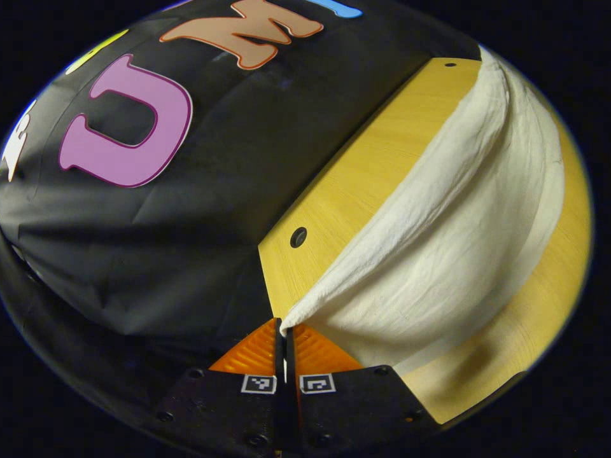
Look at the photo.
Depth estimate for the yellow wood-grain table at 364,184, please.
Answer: Roughly 15.3 inches from the viewpoint.
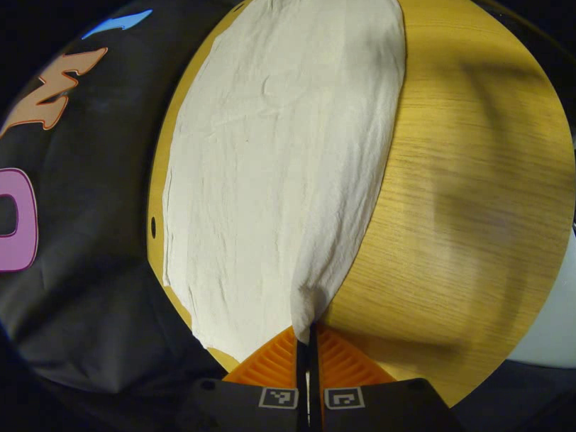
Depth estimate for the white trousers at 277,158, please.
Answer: Roughly 5.7 inches from the viewpoint.
